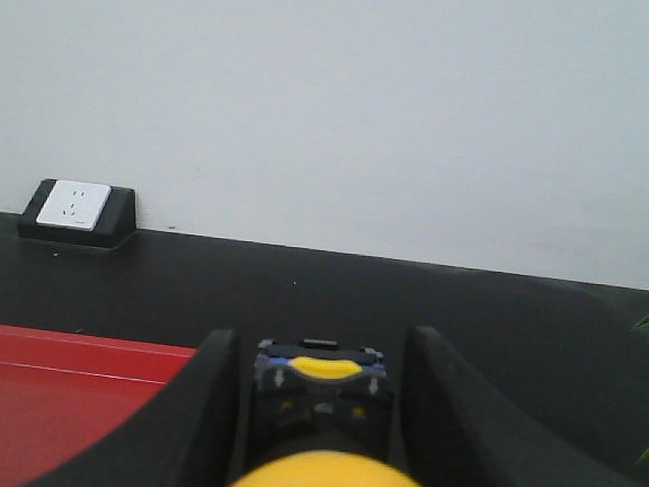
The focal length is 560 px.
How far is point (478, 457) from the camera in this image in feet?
0.247

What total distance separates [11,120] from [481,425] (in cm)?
96.1

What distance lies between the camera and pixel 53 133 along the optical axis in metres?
0.871

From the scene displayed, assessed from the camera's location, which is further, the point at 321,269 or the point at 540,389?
the point at 321,269

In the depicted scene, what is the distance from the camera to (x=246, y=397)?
0.573 metres

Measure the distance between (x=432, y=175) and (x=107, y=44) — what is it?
0.510 metres

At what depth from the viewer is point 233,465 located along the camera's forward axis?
0.474 metres

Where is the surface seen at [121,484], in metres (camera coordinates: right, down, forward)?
(-0.023, 0.027, 0.065)

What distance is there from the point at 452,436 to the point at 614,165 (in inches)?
33.19

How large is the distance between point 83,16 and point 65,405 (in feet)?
1.804

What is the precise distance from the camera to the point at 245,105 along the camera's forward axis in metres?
0.823

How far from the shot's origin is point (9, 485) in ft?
1.417

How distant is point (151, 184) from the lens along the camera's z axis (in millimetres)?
890

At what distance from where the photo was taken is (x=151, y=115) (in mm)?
844

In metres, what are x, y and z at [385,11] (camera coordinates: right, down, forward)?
(0.083, -0.313, 0.750)

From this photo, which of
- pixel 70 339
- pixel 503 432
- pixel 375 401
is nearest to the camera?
pixel 503 432

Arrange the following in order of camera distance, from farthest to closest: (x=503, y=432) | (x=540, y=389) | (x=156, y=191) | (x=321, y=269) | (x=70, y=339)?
(x=156, y=191)
(x=321, y=269)
(x=540, y=389)
(x=70, y=339)
(x=503, y=432)

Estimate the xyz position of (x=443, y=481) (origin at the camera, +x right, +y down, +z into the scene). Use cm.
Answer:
(1.9, 3.9, 9.3)

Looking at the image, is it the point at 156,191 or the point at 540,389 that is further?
the point at 156,191

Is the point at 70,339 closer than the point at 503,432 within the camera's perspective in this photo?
No

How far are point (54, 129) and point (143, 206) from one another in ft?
0.579

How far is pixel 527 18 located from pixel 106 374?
0.672 m

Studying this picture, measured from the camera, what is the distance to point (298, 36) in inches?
30.46
